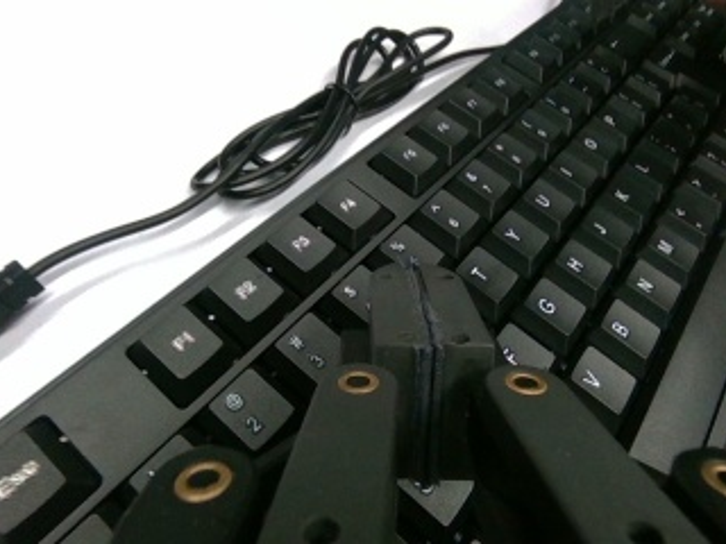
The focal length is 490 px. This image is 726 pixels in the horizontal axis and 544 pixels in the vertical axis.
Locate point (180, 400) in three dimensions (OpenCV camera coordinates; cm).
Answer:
(-3.9, 2.8, 10.6)

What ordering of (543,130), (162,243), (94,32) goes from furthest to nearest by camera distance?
(94,32) → (543,130) → (162,243)

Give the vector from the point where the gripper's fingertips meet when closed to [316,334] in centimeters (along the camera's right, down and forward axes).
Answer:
(-2.2, 0.7, 0.2)

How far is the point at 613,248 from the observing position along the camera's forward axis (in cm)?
14.6

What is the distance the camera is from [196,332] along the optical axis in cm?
11.1

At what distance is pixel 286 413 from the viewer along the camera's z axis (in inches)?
4.12

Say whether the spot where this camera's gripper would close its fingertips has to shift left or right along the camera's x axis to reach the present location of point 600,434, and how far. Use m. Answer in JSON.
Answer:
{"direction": "right", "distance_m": 0.018}

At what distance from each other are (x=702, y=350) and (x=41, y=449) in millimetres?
159

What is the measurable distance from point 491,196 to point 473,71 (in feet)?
0.218

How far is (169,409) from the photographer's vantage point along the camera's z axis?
0.104 meters

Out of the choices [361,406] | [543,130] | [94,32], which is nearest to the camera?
[361,406]

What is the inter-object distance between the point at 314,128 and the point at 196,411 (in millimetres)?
105

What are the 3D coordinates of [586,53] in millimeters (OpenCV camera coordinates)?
(96, -94, 209)

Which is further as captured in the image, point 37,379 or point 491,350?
point 37,379

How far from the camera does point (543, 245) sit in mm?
142

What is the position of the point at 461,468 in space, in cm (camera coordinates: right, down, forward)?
(1.6, 3.3, 8.1)

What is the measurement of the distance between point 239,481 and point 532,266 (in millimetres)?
108

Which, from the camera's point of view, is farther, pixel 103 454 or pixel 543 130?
pixel 543 130

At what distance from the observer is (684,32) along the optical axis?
229 mm

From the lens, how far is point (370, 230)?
13.7 centimetres

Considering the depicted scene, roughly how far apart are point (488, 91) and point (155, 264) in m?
0.129

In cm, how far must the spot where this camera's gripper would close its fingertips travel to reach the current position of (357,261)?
2.4

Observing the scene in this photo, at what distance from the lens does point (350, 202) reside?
0.454 feet

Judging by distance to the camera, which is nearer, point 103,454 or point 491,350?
point 491,350

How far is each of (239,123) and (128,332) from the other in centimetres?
9.9

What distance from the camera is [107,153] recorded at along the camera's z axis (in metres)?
0.166

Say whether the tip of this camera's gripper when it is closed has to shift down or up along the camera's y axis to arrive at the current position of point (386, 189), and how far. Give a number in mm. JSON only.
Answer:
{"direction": "up", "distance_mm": 32}
